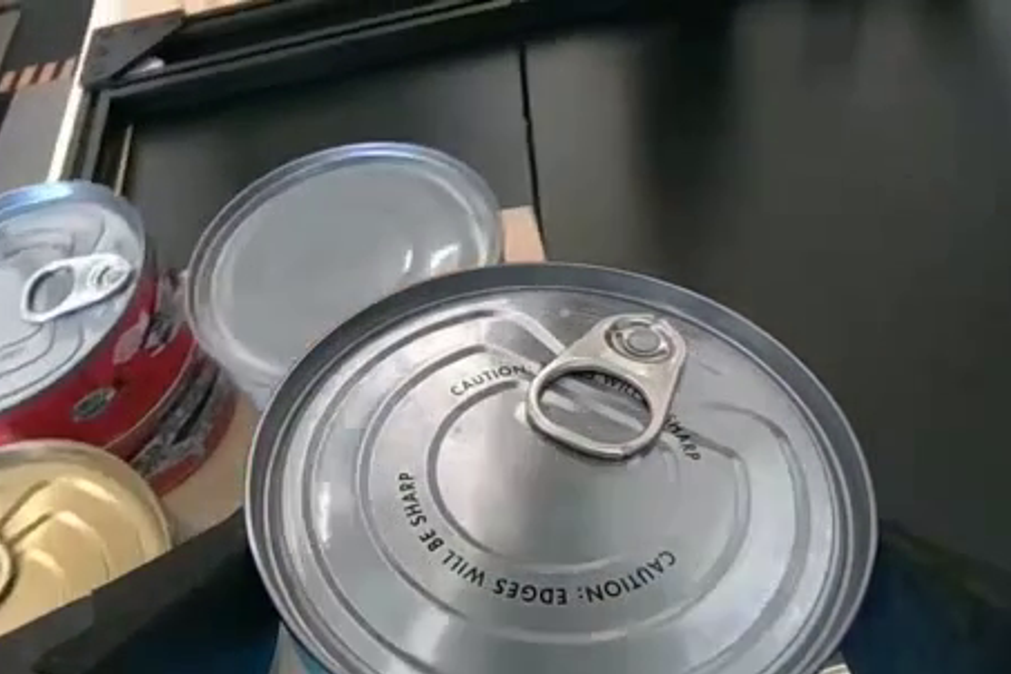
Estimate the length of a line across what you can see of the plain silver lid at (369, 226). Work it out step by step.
True size ~ 8.8 cm
Edge pixels: (194, 335), (467, 166)
Apparent size = sqrt((467 - 194)**2 + (335 - 166)**2) = 321 px
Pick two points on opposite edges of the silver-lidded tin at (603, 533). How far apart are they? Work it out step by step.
True size ~ 7.8 cm
Edge pixels: (248, 533), (875, 533)
Apparent size = 875 - 248 = 627 px
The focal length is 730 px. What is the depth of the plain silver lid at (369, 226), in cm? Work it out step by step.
Distance = focal length * true size / apparent size = 730 * 8.8 / 321 = 20.0 cm
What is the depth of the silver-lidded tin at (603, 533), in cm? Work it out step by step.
Distance = focal length * true size / apparent size = 730 * 7.8 / 627 = 9.1 cm
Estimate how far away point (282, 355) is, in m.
0.178
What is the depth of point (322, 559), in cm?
8.8
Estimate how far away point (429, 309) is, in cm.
11.5
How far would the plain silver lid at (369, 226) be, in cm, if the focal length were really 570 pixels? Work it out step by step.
Distance = focal length * true size / apparent size = 570 * 8.8 / 321 = 15.6 cm
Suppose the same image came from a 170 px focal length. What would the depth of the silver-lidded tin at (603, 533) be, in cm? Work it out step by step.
Distance = focal length * true size / apparent size = 170 * 7.8 / 627 = 2.1 cm
